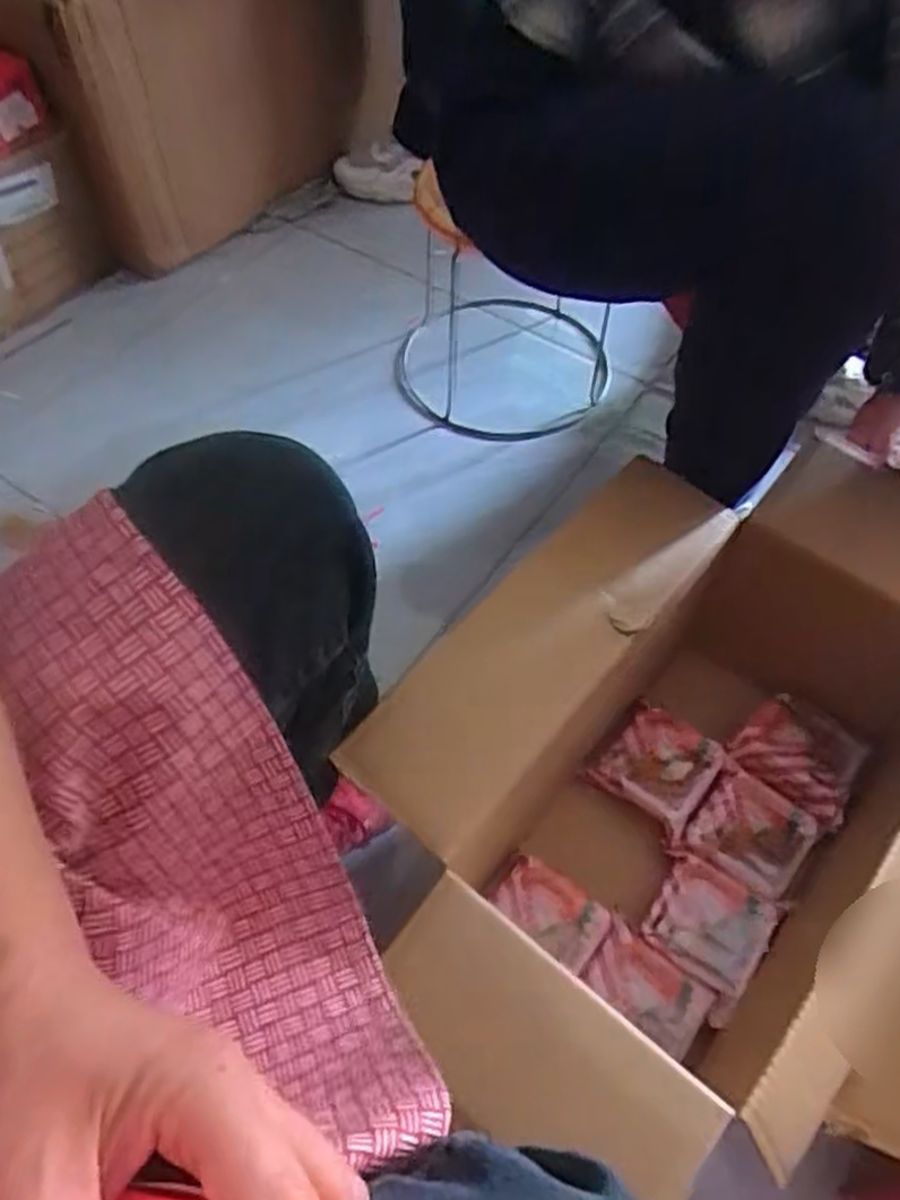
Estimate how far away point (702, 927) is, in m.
0.649
